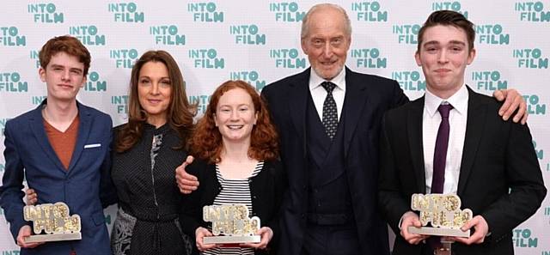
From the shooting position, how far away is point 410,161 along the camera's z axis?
6.74ft

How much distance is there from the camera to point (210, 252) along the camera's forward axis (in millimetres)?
2262

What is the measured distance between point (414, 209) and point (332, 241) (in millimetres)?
440

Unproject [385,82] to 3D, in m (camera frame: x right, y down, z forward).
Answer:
(0.49, -0.20, 2.41)

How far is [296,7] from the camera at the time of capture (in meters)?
2.95

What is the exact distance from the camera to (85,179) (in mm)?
2391

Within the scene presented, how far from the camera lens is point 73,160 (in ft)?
7.80

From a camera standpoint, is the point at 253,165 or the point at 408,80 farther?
the point at 408,80

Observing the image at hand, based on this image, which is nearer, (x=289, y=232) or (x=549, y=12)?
(x=289, y=232)

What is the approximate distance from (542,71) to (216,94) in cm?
180

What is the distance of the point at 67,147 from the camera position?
95.1 inches

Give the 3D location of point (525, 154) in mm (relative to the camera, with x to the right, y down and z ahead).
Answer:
(891, 98, 1938)

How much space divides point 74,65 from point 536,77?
7.74 feet

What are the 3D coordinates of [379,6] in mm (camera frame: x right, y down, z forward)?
(562, -652, 2932)

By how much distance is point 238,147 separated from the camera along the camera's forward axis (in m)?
2.33

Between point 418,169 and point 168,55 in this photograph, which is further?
point 168,55

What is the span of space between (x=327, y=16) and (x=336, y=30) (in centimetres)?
7

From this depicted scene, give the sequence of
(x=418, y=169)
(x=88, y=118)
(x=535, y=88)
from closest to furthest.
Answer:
1. (x=418, y=169)
2. (x=88, y=118)
3. (x=535, y=88)

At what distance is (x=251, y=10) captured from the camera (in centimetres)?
295

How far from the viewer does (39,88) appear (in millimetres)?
3023

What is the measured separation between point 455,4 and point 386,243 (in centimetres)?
137

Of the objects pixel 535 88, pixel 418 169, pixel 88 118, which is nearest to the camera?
pixel 418 169

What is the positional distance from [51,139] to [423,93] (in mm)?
1893
